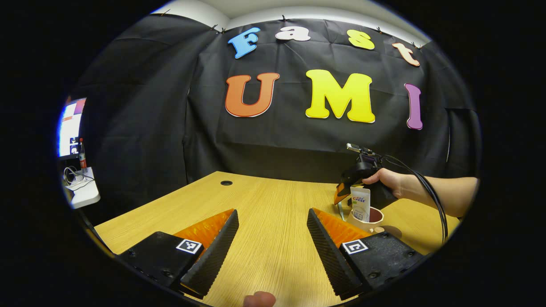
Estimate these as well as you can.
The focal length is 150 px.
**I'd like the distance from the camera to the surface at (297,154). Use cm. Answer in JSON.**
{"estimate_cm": 65}

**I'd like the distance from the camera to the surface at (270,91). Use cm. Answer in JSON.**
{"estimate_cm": 65}

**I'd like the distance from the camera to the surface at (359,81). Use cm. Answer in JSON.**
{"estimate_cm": 54}

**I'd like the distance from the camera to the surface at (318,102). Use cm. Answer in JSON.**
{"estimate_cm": 61}

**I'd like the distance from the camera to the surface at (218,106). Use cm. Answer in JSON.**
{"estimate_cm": 69}

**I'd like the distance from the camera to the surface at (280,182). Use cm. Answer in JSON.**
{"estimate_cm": 62}

